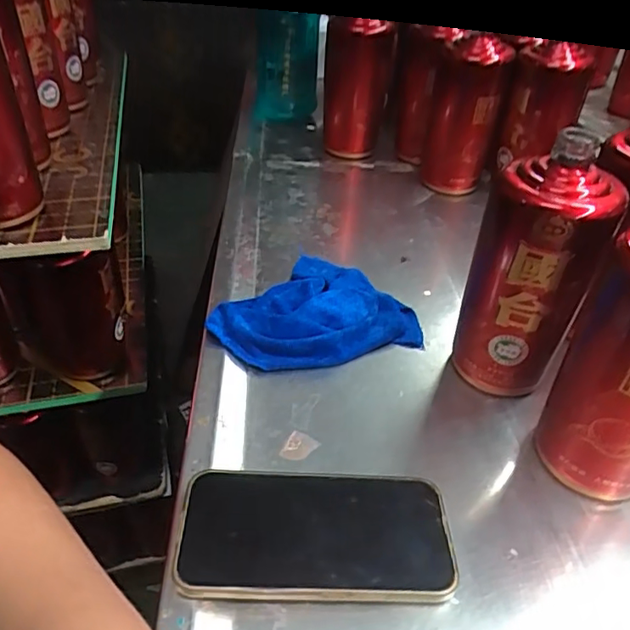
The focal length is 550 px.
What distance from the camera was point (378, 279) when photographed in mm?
551

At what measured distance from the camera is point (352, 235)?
60.2 centimetres

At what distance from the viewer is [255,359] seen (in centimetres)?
44.5

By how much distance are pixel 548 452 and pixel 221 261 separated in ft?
1.115

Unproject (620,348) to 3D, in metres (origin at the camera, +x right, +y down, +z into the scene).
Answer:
(0.174, 0.019, 0.312)

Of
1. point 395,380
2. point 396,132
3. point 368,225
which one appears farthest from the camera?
point 396,132

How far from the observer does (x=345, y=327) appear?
454mm

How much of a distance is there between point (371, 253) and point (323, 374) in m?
0.179

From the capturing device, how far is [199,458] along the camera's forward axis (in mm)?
366

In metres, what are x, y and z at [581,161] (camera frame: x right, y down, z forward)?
(0.158, -0.091, 0.327)

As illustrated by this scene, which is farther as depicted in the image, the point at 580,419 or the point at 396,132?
the point at 396,132

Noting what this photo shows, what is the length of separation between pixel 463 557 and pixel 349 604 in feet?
0.250

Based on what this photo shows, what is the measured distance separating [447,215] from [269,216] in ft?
0.671

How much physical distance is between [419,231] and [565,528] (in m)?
0.348

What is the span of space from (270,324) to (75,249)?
0.587 ft

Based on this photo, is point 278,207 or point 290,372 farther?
point 278,207

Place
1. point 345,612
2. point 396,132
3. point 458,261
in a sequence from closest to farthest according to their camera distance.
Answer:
1. point 345,612
2. point 458,261
3. point 396,132

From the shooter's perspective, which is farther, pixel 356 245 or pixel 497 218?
pixel 356 245

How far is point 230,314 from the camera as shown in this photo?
1.516 ft

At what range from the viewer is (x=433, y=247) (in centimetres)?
58.6

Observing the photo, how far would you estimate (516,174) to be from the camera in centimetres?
34.3

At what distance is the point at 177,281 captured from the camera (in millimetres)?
1393

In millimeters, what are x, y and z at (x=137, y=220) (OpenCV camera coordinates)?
(-281, -150, 871)
